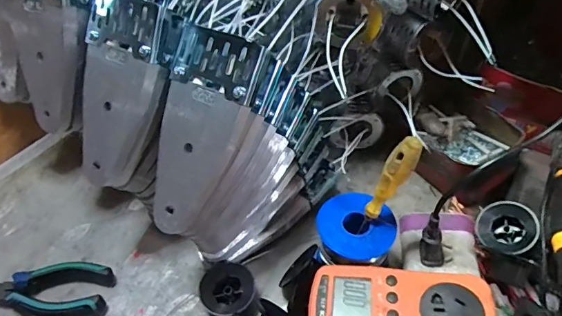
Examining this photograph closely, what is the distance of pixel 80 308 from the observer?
377mm

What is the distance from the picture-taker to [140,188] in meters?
0.39

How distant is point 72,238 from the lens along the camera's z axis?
0.44 meters

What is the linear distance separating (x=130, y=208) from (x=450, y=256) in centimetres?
32.5

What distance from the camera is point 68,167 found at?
20.03 inches

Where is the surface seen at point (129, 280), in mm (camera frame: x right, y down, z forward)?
(-145, 117, 405)

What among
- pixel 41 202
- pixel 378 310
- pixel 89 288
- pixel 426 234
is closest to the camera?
pixel 378 310

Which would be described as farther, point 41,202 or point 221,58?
point 41,202

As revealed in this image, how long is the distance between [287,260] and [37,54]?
0.961 feet

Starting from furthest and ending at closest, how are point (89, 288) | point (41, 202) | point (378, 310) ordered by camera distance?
point (41, 202), point (89, 288), point (378, 310)

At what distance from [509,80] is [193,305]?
391 millimetres

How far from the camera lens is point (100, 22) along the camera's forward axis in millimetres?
348

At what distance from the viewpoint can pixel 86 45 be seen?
13.95 inches

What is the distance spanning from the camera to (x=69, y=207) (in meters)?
0.47

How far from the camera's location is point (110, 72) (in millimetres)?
349

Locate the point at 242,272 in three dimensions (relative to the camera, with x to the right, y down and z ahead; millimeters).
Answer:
(-35, 103, 384)

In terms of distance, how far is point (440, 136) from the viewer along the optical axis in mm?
474

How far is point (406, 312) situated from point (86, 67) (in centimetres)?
32.3

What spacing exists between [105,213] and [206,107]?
0.22 m

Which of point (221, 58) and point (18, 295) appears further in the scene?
point (18, 295)

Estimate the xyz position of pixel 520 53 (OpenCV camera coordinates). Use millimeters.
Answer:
(316, -138, 572)

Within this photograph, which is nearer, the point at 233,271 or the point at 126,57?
the point at 126,57

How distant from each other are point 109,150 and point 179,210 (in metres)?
0.08
